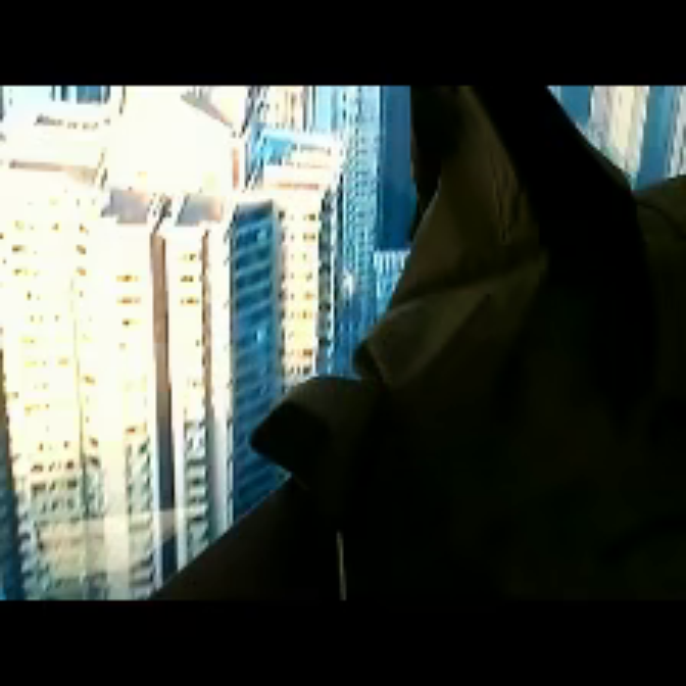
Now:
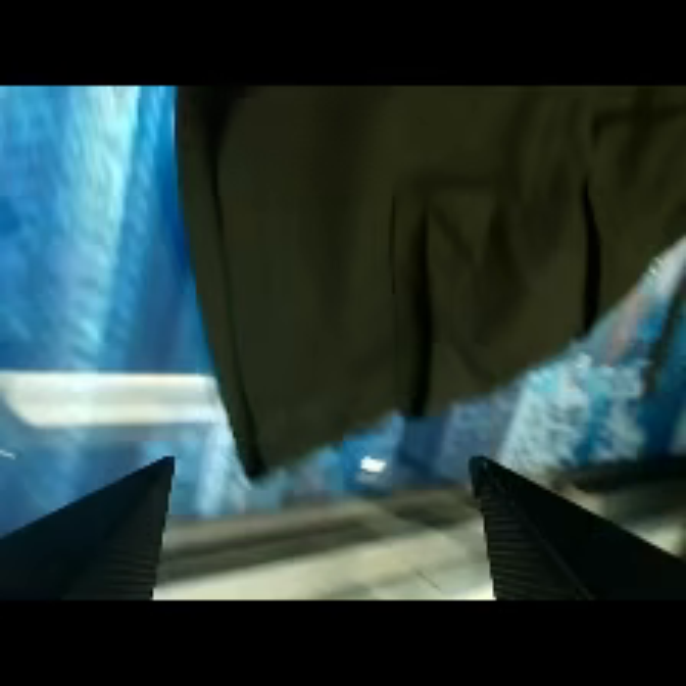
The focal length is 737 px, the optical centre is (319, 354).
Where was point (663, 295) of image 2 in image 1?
out of view
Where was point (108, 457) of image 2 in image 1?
out of view
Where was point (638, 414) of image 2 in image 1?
out of view
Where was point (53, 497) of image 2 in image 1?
out of view
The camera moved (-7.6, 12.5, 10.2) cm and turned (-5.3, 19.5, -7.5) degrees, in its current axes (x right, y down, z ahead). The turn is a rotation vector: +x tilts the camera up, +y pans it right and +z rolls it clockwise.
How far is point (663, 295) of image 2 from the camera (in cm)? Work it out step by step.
Same point in image 1: out of view, so can't triangulate
Depth ≈ 51.6 cm
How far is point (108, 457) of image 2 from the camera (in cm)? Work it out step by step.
Same point in image 1: out of view, so can't triangulate
Depth ≈ 28.7 cm
